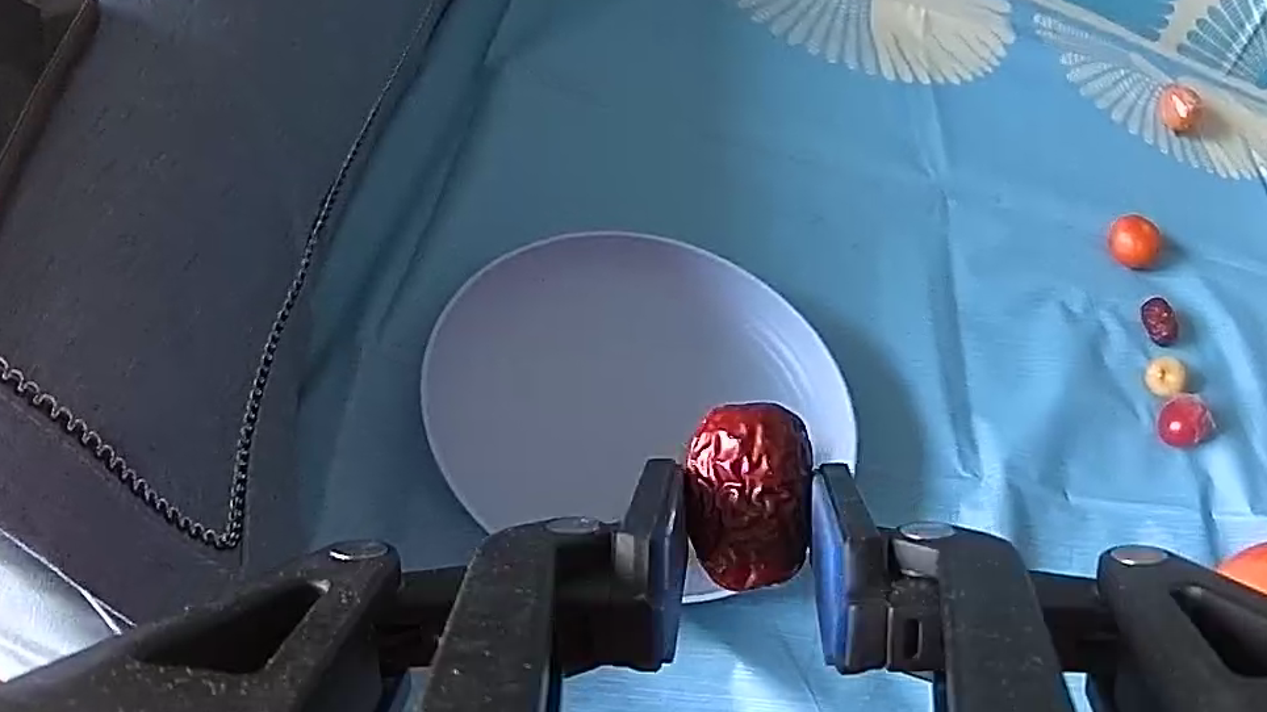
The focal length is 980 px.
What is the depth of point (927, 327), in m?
0.535
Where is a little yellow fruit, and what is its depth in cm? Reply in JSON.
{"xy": [1165, 378], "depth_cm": 54.1}
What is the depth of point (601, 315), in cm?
46.1
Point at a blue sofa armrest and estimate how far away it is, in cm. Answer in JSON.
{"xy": [229, 55], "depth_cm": 33.2}
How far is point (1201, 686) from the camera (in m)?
0.068
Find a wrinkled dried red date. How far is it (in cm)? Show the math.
Pixel: (748, 493)
Endpoints: (748, 405), (748, 589)
Size in pixels = 589 - 405 = 184 px
Actual size: about 2.8 cm
Distance from the camera = focal length * actual size / size in pixels = 980 * 2.8 / 184 = 14.9 cm
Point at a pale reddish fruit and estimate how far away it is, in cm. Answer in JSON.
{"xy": [1179, 108], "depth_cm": 73.7}
